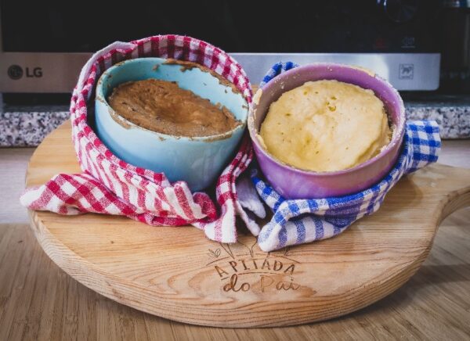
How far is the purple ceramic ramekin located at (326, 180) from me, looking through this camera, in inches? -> 22.2 inches.
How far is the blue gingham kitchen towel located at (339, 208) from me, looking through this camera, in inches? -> 22.5 inches.
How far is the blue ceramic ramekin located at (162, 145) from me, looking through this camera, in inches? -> 22.3 inches.
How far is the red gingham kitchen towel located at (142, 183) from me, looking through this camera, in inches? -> 22.0 inches.
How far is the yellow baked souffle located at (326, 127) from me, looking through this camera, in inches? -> 23.6 inches.
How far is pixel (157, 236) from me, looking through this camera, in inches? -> 22.4 inches.
